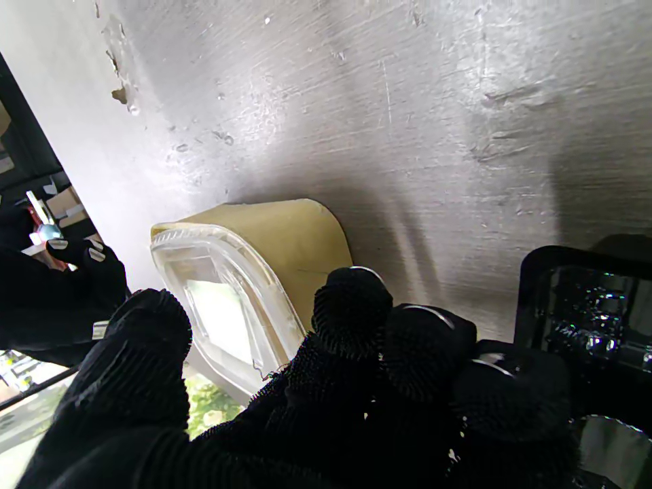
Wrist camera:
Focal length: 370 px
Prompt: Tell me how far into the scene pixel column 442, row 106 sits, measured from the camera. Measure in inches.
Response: 5

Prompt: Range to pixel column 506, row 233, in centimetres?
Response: 14

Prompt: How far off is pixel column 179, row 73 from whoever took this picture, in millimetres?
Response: 245

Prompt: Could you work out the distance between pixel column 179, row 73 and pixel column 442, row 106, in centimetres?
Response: 19

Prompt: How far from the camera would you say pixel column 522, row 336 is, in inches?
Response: 5

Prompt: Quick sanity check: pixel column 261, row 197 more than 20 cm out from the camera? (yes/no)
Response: Yes.

